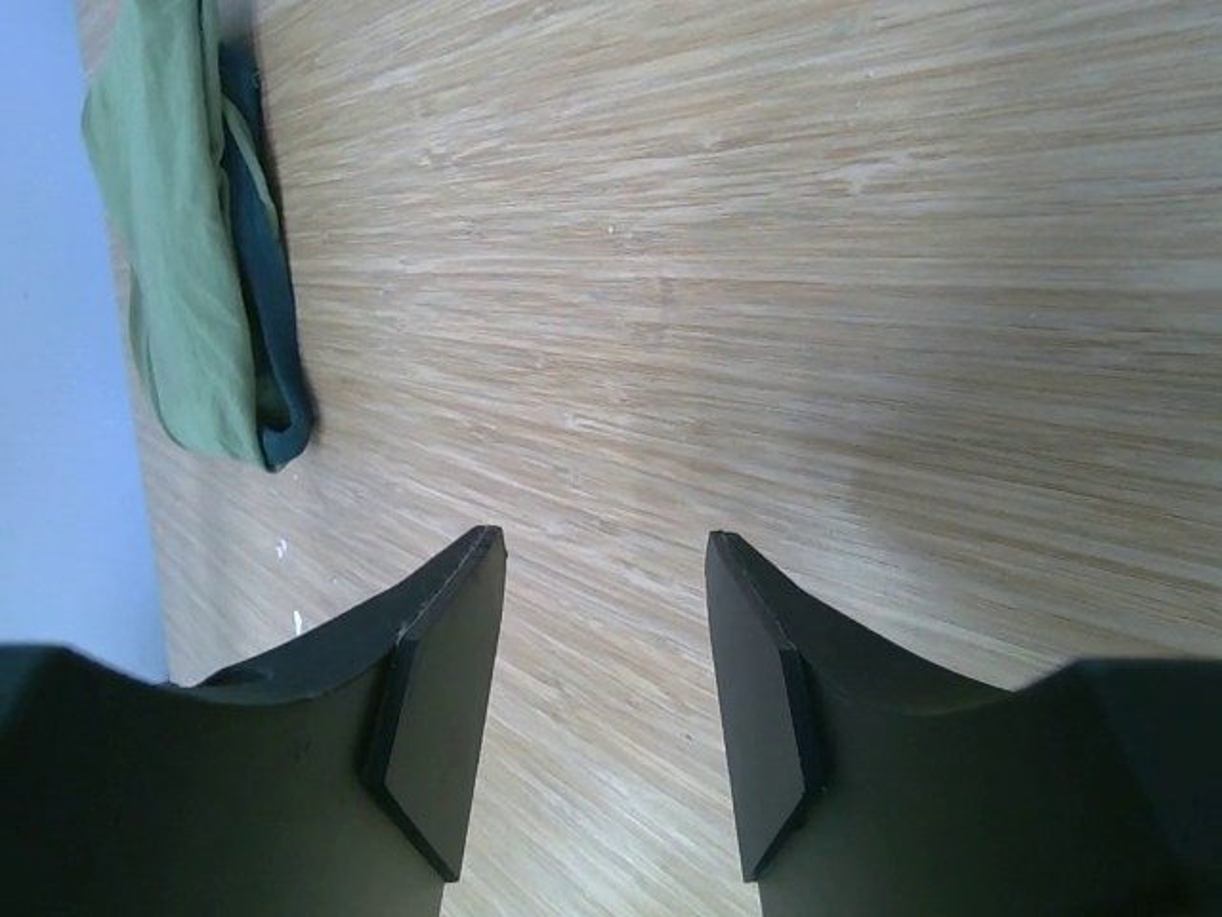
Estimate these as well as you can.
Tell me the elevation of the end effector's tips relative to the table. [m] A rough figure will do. The tips are 0.05 metres up.
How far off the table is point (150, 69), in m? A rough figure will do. It's 0.04 metres up.
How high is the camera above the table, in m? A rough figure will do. The camera is at 0.14 metres.
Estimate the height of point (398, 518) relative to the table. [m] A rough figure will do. It's 0.00 metres up.
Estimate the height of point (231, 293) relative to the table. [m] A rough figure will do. Its height is 0.03 metres.
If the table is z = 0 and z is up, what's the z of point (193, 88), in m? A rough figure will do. It's 0.03 metres up.
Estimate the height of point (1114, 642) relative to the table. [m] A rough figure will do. It's 0.00 metres up.
